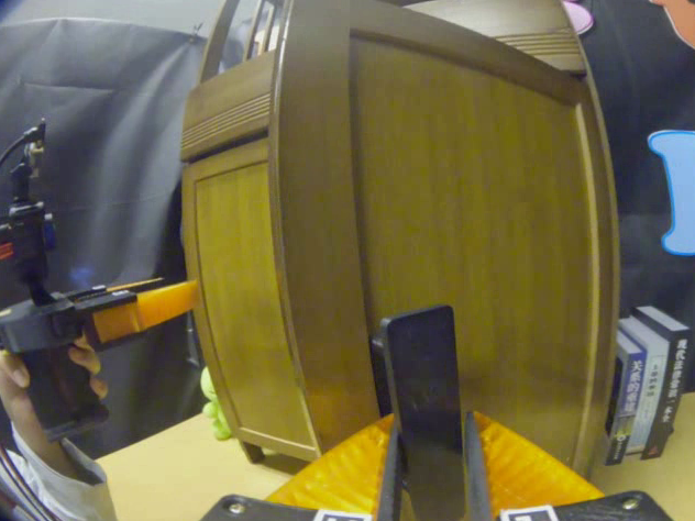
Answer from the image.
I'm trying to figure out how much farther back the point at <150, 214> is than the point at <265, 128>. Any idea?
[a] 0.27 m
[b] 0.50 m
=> b
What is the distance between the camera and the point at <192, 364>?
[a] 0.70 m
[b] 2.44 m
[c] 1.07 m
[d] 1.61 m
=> c
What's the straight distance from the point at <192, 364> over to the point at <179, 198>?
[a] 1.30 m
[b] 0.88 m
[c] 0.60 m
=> c
